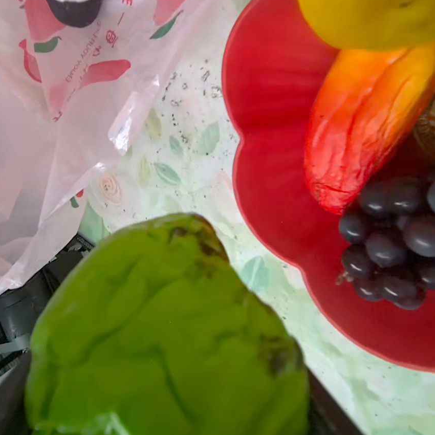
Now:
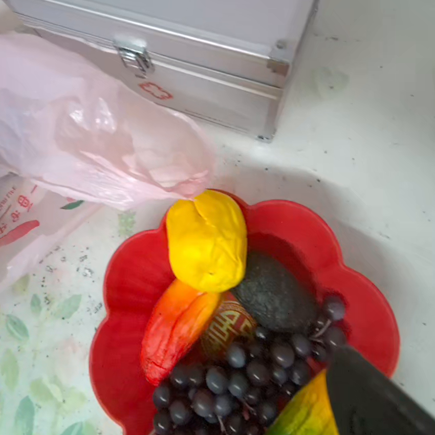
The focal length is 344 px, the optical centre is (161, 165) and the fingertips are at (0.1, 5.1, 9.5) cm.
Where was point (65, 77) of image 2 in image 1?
out of view
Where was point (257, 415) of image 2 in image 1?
out of view
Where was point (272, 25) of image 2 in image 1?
out of view
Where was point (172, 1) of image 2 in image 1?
out of view
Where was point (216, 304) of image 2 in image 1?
out of view
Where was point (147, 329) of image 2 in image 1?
[307, 143]
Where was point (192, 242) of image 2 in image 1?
out of view
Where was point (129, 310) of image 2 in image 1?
[275, 124]
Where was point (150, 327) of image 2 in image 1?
[311, 139]
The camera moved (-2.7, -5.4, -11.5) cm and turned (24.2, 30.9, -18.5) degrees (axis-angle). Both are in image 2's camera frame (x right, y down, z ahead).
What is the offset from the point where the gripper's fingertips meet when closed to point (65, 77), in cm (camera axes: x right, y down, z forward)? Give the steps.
Same point in image 1: out of view, so can't triangulate
Depth ≈ 27.3 cm
Right of the camera ≈ -7.6 cm
Down from the camera ≈ -6.6 cm
Offset = (right, down, depth) - fingertips = (-7.6, -6.6, 27.3) - (0.1, 5.1, 9.5) = (-7.7, -11.7, 17.8) cm
Is that point where the fingertips would close? no
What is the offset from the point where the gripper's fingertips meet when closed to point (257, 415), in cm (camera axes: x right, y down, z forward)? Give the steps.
Same point in image 1: out of view, so can't triangulate
Depth ≈ 27.9 cm
Right of the camera ≈ 7.8 cm
Down from the camera ≈ 18.9 cm
Offset = (right, down, depth) - fingertips = (7.8, 18.9, 27.9) - (0.1, 5.1, 9.5) = (7.7, 13.8, 18.4) cm
Is that point where the fingertips would close? no
